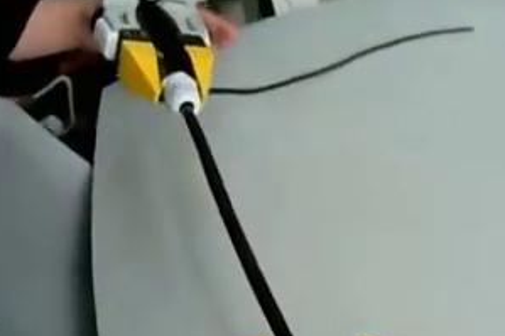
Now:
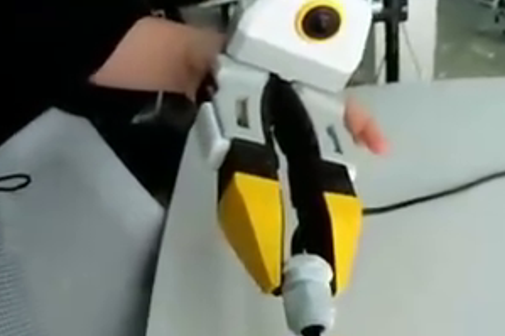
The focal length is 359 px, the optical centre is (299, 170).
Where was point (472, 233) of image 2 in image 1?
[348, 93]
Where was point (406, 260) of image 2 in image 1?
[292, 124]
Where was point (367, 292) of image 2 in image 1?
[263, 154]
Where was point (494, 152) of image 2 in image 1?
[362, 39]
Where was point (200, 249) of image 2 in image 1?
[123, 173]
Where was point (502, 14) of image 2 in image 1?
out of view
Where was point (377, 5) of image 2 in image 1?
out of view
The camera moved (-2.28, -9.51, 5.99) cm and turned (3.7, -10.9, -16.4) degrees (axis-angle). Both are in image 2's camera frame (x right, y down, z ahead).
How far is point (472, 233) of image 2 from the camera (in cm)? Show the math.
In image 1: (348, 93)
Lens distortion: too large to triangulate
Depth by eye: about 32.2 cm
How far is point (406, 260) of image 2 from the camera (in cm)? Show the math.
In image 1: (292, 124)
Lens distortion: too large to triangulate
Depth by eye: about 30.5 cm
